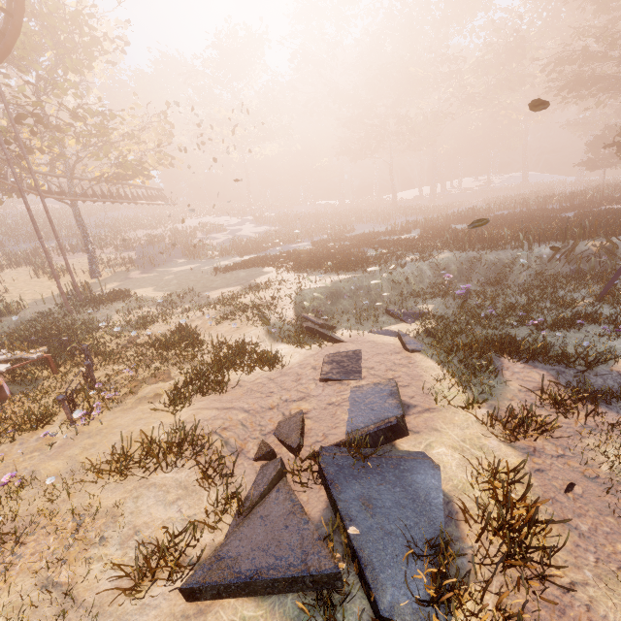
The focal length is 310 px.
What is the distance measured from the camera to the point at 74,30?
2180cm

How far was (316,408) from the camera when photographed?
6840 mm

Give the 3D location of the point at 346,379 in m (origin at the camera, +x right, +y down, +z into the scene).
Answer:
(0.91, 1.73, 7.76)

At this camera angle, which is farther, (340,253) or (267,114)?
(267,114)

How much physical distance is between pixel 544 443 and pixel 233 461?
5142mm

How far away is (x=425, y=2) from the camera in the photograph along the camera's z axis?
45844 mm

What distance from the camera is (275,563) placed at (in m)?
3.50

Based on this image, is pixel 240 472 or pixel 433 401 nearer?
pixel 240 472

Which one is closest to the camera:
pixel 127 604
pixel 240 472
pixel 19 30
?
pixel 127 604

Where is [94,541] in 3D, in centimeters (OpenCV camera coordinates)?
(-298, 319, 428)

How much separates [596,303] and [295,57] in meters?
52.3

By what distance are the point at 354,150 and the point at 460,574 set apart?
187ft

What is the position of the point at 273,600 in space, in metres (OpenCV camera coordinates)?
(-0.43, 3.31, 3.55)

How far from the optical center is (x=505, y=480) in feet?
14.0

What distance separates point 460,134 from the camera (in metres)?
69.0

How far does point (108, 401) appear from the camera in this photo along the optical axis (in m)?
7.92

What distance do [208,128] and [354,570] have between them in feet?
190

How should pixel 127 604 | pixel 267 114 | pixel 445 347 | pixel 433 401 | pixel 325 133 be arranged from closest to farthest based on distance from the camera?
pixel 127 604
pixel 433 401
pixel 445 347
pixel 267 114
pixel 325 133

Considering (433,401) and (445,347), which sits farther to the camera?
(445,347)

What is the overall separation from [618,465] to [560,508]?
1257 mm

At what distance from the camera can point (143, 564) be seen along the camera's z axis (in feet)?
12.4

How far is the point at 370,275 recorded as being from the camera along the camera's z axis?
1382 cm

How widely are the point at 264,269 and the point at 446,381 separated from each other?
15434 mm
